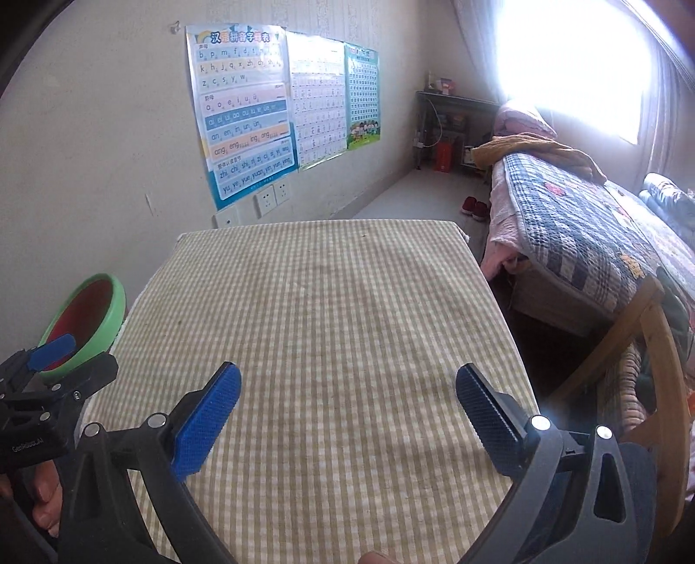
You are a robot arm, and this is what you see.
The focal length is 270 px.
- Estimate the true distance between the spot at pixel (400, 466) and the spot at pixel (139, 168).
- 74.0 cm
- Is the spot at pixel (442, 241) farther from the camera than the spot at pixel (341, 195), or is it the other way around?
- the spot at pixel (341, 195)
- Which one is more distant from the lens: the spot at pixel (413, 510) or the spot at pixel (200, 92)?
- the spot at pixel (200, 92)
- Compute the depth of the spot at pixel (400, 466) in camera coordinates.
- 18.2 cm
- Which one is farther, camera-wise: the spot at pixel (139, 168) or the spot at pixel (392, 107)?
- the spot at pixel (392, 107)
